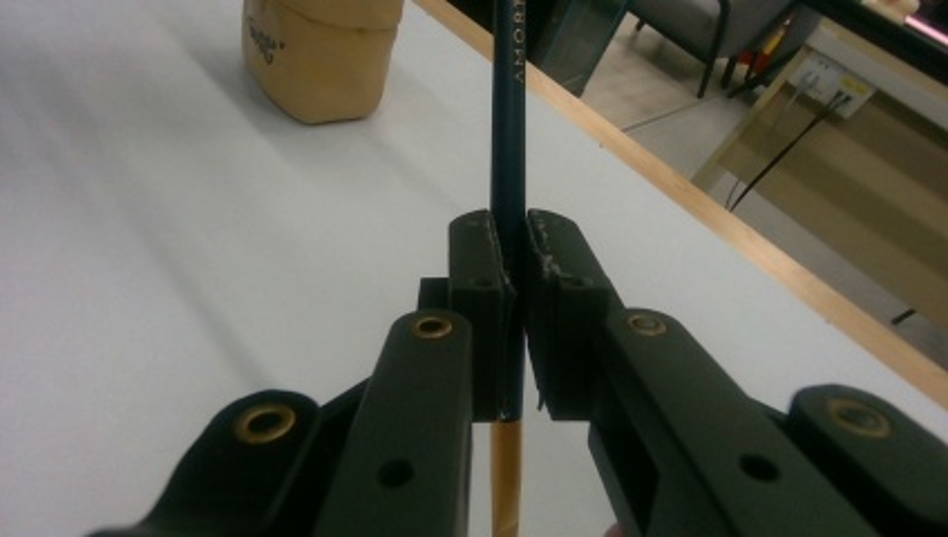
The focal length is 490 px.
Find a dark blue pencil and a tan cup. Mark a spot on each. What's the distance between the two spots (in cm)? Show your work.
Dark blue pencil: at (508, 110), depth ≈ 8.7 cm
Tan cup: at (323, 57), depth ≈ 24.0 cm
Difference in the image plane ≈ 11.1 cm
Depth difference = 24.0 − 8.7 = 15.3 cm
Straight-line distance = √(difference in the image plane² + depth difference²) = √(11.1² + 15.3²) = 18.9 cm
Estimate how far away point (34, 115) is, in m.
0.205
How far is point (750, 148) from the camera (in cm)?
136.9
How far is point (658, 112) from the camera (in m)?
2.584
